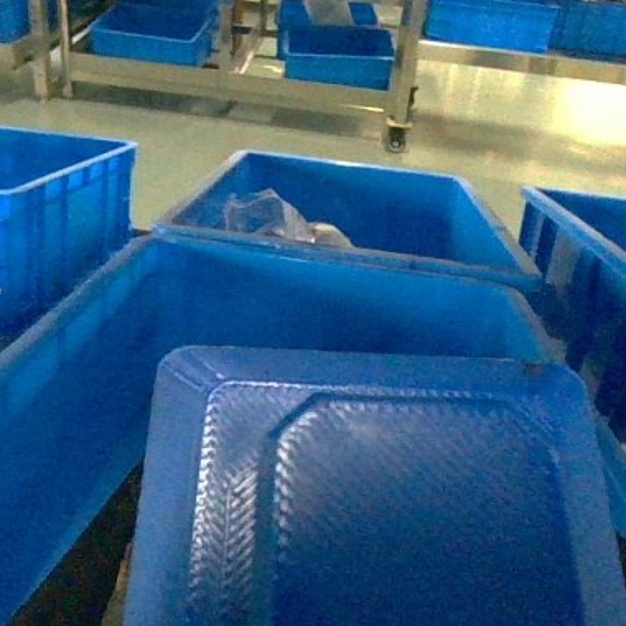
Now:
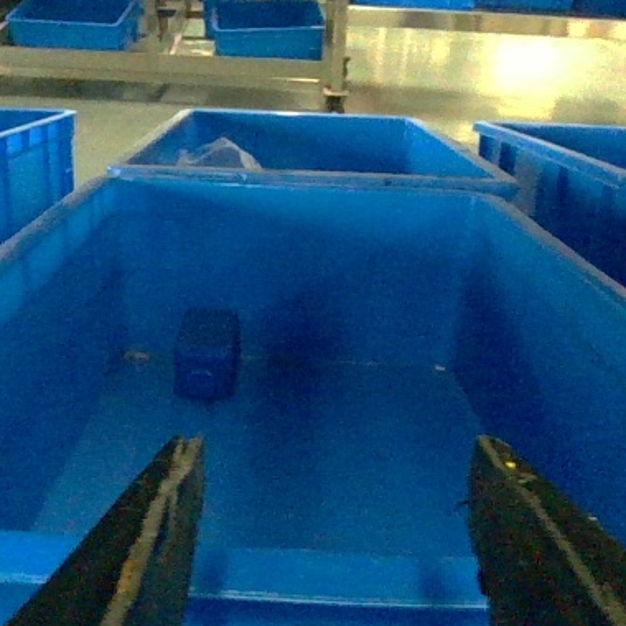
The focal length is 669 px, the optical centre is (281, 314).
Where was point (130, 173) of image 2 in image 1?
[173, 234]
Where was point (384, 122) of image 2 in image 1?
[432, 180]
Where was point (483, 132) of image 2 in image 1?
[530, 200]
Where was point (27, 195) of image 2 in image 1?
[83, 226]
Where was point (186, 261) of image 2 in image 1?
[217, 320]
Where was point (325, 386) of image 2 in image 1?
hidden
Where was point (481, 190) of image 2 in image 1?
[504, 282]
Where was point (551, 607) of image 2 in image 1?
on the gripper
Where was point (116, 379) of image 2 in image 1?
[140, 425]
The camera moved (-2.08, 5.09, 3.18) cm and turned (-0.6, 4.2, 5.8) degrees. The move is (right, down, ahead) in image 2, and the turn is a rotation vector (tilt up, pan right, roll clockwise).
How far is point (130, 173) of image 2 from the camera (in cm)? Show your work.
In image 1: (173, 234)
Lens distortion: small
With the camera's turn undone = (173, 234) rotated by (0.6, -4.2, -5.8) degrees = (114, 240)
Shift in y = 240 - 173 = 67 px
Pixels from centre = 240 - 314 = -74 px
Depth = (focal length * move down - pixels from centre * move ahead) / shift = (669 * 5.09 - (-74) * 3.18) / 67 = (3405.21 - (-235.32)) / 67 = 3640.53 / 67 = 54.3 cm
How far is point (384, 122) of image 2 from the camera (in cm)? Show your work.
In image 1: (432, 180)
Lens distortion: small
With the camera's turn undone = (432, 180) rotated by (0.6, -4.2, -5.8) degrees = (367, 163)
Shift in y = 163 - 122 = 41 px
Pixels from centre = 163 - 314 = -151 px
Depth = (focal length * move down - pixels from centre * move ahead) / shift = (669 * 5.09 - (-151) * 3.18) / 41 = (3405.21 - (-480.18)) / 41 = 3885.39 / 41 = 94.8 cm
